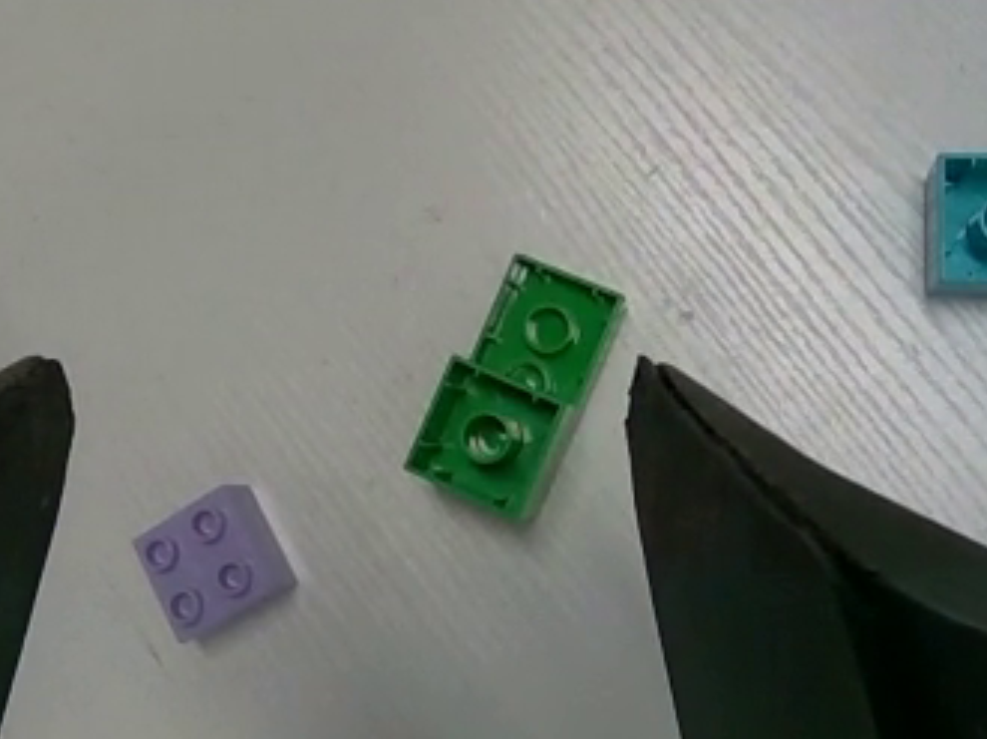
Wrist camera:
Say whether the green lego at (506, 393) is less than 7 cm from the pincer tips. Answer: No.
